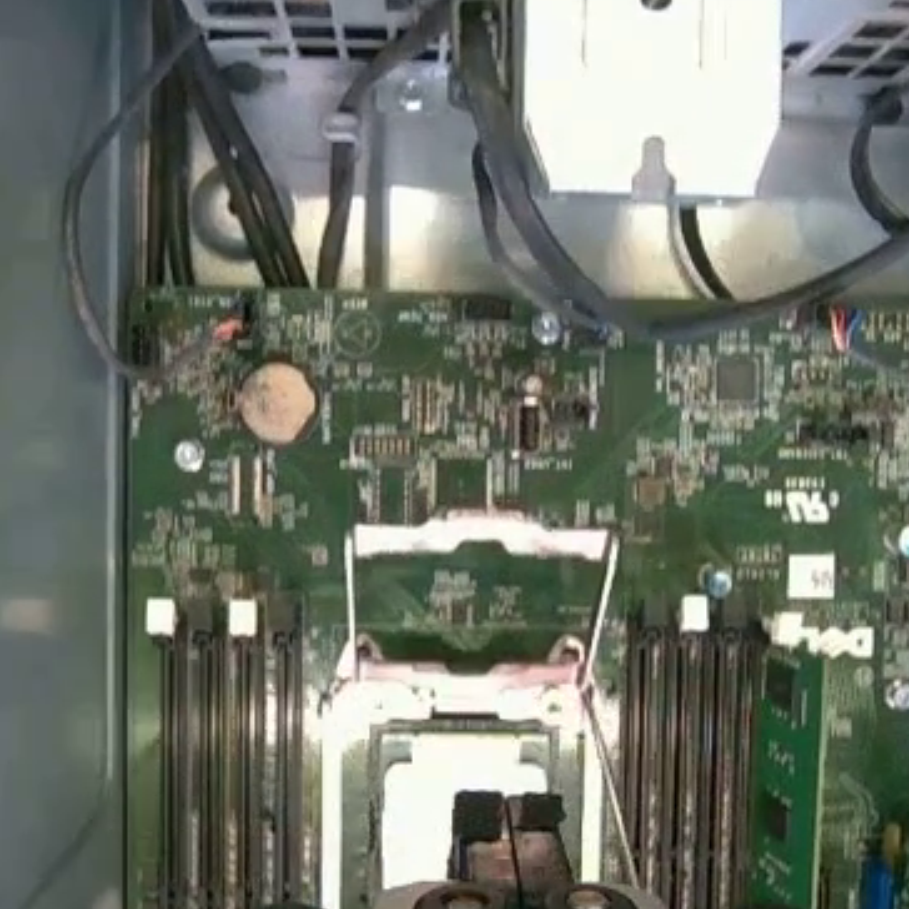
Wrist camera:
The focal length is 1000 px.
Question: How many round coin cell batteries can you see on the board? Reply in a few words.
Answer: Just one

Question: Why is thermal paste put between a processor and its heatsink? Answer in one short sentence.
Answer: It fills tiny air gaps so heat moves from the processor to the heatsink more easily.

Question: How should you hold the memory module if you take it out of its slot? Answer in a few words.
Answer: By its edges, avoiding the contacts

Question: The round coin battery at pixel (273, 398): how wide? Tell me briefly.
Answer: Close to 0.8 inches.

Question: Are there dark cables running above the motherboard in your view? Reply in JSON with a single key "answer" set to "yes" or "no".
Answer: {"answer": "yes"}

